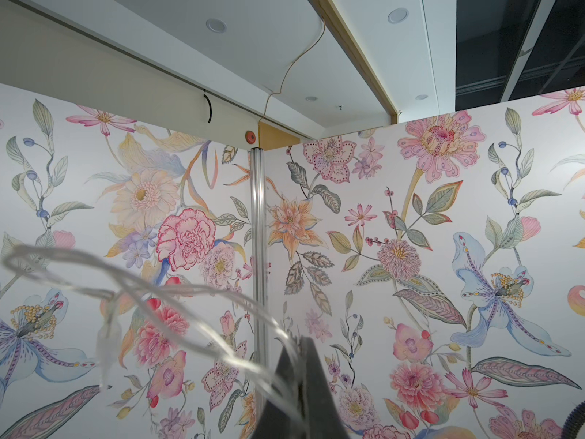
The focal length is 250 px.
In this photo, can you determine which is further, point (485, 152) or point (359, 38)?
point (359, 38)

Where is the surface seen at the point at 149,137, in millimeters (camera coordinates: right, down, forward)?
(-323, -175, 567)

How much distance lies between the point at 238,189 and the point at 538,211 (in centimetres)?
73.1

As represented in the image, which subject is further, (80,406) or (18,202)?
(80,406)

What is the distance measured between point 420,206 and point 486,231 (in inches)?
5.35

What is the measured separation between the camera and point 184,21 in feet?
5.650

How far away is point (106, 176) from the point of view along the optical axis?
1.635ft

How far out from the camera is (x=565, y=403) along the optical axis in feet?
1.483

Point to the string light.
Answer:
(116, 293)

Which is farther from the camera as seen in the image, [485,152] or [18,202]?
[485,152]

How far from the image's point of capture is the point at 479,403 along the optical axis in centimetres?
52.6

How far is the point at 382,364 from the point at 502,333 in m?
0.277

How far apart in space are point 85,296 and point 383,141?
71.0 centimetres

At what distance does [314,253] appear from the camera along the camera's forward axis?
0.741m

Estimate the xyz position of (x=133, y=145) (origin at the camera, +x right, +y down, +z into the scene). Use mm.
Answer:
(-341, -150, 539)

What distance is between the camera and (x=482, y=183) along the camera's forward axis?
50.9 cm

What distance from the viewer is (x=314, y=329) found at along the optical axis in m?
0.750

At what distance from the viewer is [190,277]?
65.1cm
